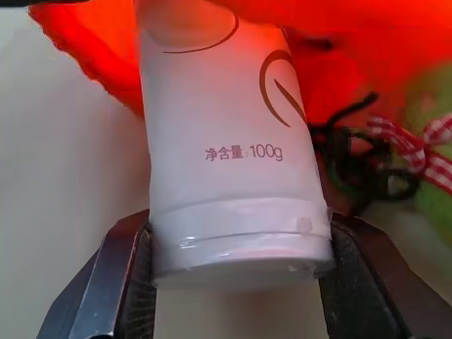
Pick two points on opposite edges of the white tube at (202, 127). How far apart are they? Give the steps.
Physical size ≈ 3.9 cm
Endpoints: (147, 131), (304, 120)
Size in pixels = √((304 − 147)² + (131 − 120)²) = 157 px
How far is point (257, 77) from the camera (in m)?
0.090
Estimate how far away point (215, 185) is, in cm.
8.0
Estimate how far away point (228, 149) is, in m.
0.083
